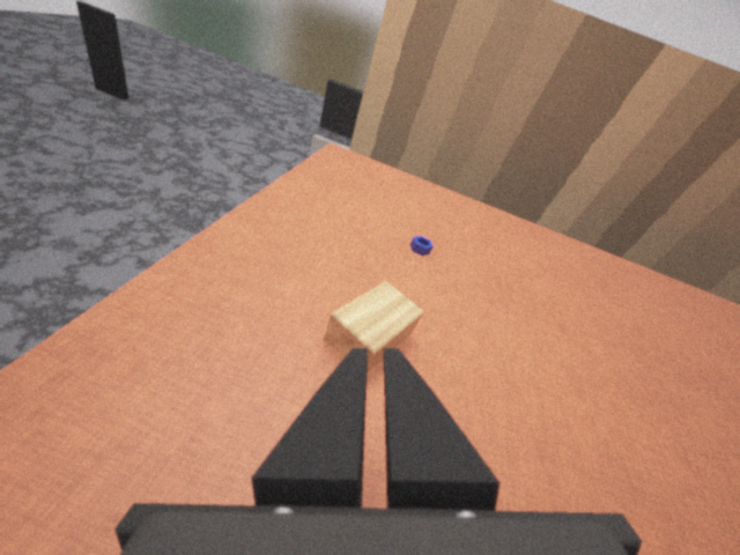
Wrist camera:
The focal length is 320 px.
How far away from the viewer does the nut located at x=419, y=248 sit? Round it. 31 cm
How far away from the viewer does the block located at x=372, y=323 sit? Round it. 19 cm
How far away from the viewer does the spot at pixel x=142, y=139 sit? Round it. 212 cm
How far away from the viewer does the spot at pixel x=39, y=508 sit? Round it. 12 cm
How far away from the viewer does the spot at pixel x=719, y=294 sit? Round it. 64 cm
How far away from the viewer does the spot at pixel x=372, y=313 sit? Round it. 20 cm
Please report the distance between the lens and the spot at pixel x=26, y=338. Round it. 101 cm
